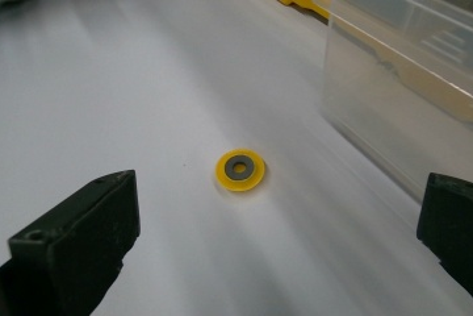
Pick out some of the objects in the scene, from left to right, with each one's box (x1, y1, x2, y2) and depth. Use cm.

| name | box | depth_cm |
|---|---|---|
| yellow plastic object | [215, 149, 265, 192] | 16.6 |
| yellow round washer | [215, 149, 265, 192] | 17.1 |

